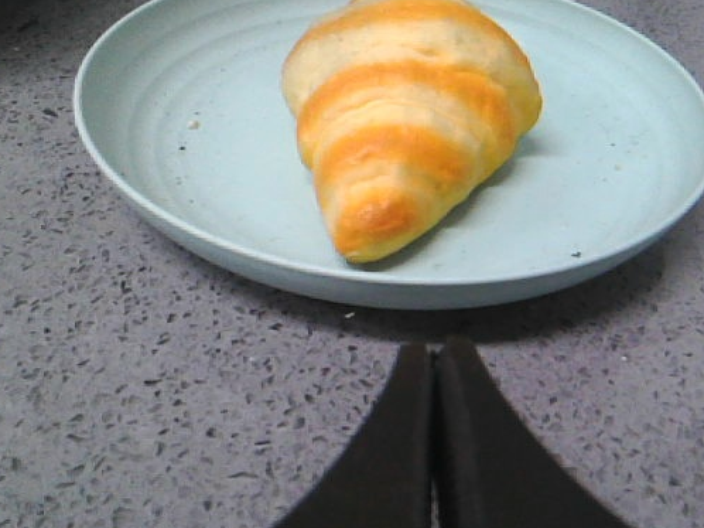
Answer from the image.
Prompt: The plate at (185, 122): which way does the bread have to move to get there, right or left?
Response: Left

Prompt: Is advancing the gripper 4.8 centimetres enough to take its fingertips past the bread? (Y/N)
Response: N

